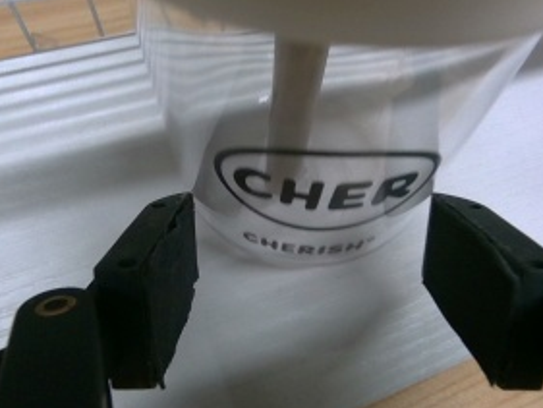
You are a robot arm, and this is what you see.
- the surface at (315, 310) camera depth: 0.11 m
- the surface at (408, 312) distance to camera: 0.11 m
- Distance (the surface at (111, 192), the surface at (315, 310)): 0.07 m
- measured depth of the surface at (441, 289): 0.09 m
